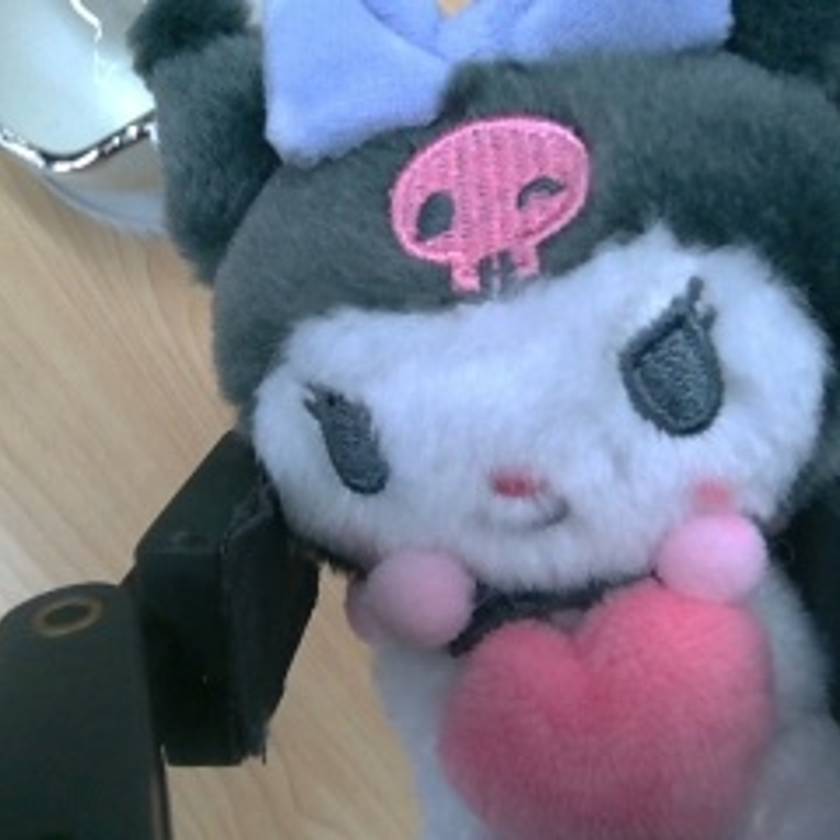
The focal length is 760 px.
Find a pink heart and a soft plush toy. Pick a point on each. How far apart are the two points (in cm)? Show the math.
Pink heart: pixel (607, 715), depth ~ 6.7 cm
Soft plush toy: pixel (526, 204), depth ~ 6.5 cm
Offset across the image ~ 4.5 cm
Depth offset = 6.7 - 6.5 = 0.2 cm
Total distance = sqrt(offset across the image**2 + depth offset**2) = sqrt(4.5**2 + 0.2**2) = 4.5 cm
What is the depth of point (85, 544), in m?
0.323
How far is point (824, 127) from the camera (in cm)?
6.3
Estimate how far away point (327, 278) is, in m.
0.069
